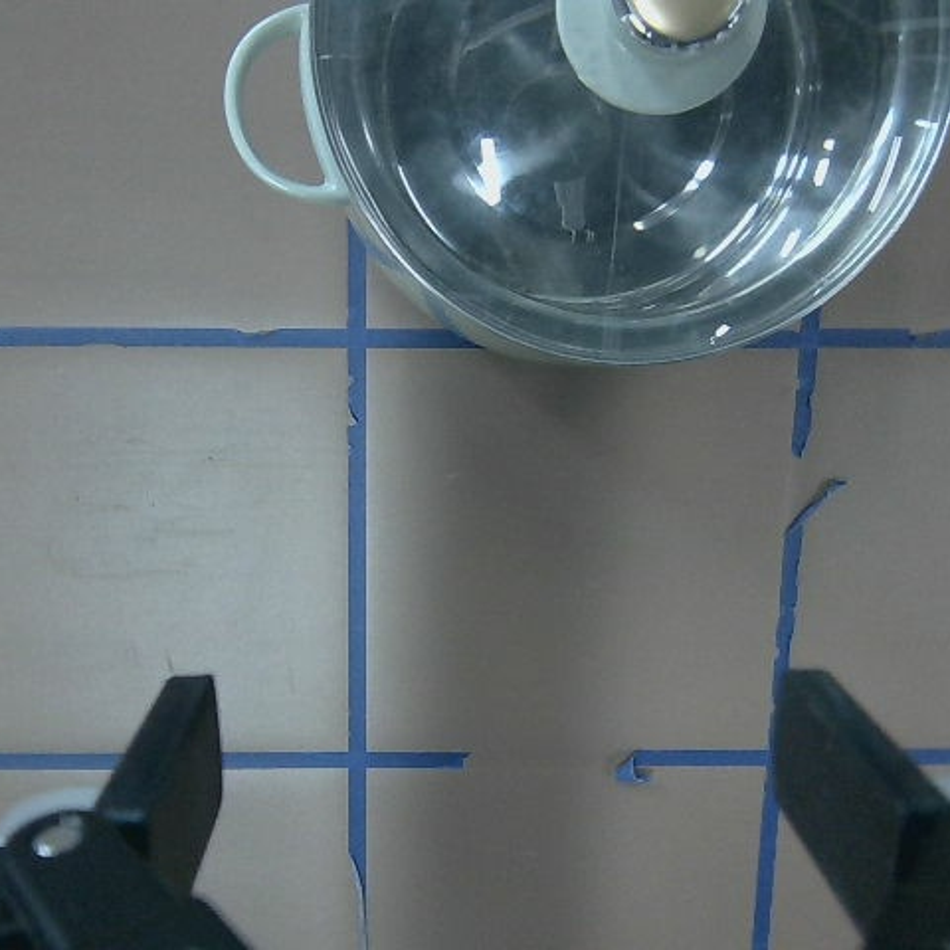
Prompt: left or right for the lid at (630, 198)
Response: right

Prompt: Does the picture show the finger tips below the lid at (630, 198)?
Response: yes

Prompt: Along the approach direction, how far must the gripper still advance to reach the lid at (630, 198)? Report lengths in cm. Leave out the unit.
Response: 30.5

